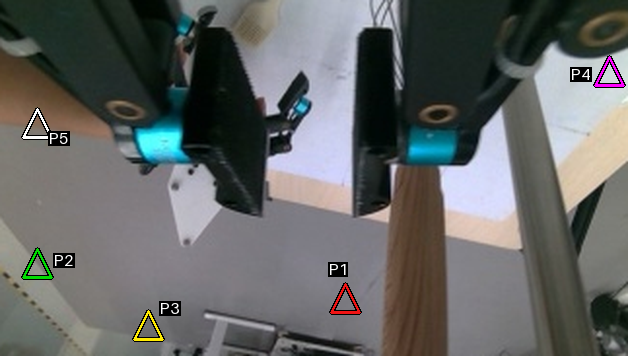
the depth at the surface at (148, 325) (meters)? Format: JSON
{"result_m": 3.50}
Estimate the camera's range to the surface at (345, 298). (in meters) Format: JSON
{"result_m": 2.47}
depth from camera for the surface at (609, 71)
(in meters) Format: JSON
{"result_m": 0.40}
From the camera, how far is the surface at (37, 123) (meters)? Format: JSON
{"result_m": 0.46}
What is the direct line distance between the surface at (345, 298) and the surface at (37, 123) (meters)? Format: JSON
{"result_m": 2.20}
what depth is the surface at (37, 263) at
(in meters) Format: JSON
{"result_m": 2.78}
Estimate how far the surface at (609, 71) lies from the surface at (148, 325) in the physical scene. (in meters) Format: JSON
{"result_m": 3.74}
